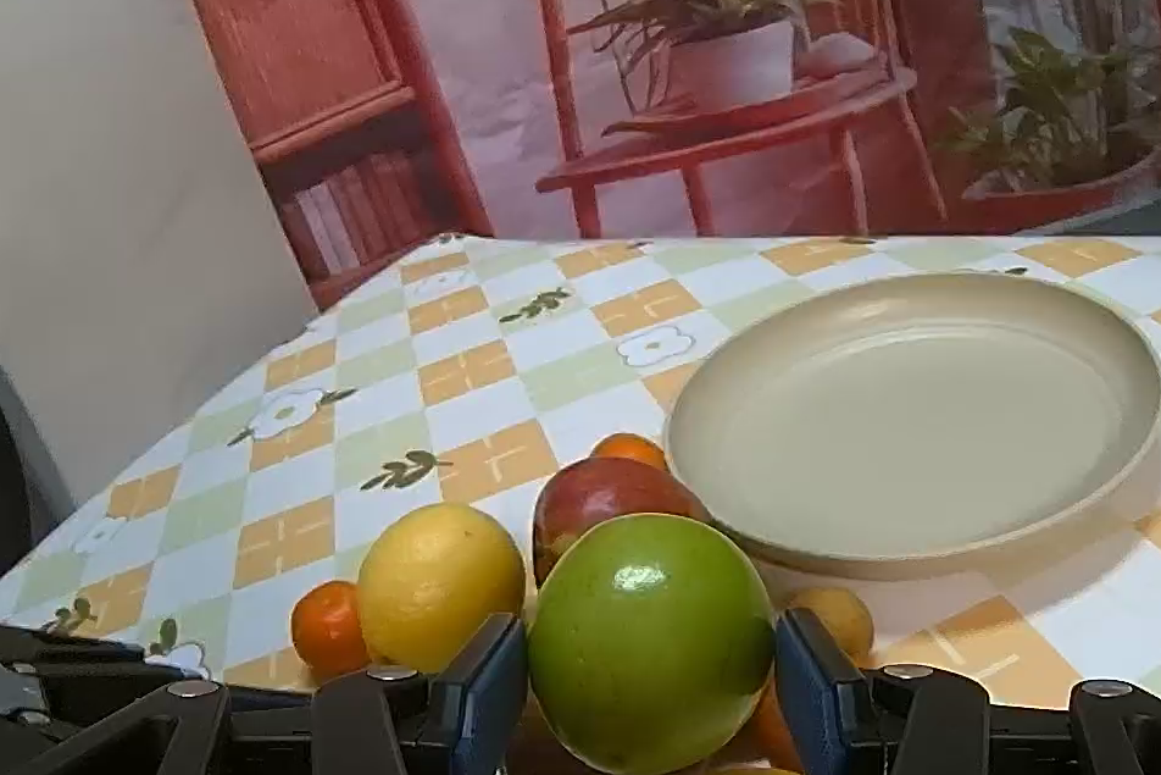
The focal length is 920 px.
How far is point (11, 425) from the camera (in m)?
1.204
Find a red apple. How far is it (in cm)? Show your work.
Pixel: (587, 492)
Endpoints: (531, 532), (673, 479)
Apparent size = sqrt((673 - 531)^2 + (532 - 479)^2) = 152 px
True size ≈ 4.8 cm
Distance = focal length * true size / apparent size = 920 * 4.8 / 152 = 29.1 cm
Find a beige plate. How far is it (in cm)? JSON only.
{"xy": [906, 426], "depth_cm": 35.8}
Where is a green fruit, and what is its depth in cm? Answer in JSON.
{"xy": [655, 619], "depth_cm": 13.5}
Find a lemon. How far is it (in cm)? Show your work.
Pixel: (438, 569)
Endpoints: (364, 635), (505, 531)
Apparent size = sqrt((505 - 364)^2 + (635 - 531)^2) = 175 px
True size ≈ 6.0 cm
Distance = focal length * true size / apparent size = 920 * 6.0 / 175 = 31.5 cm
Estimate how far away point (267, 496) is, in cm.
45.9
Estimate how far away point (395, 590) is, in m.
0.287
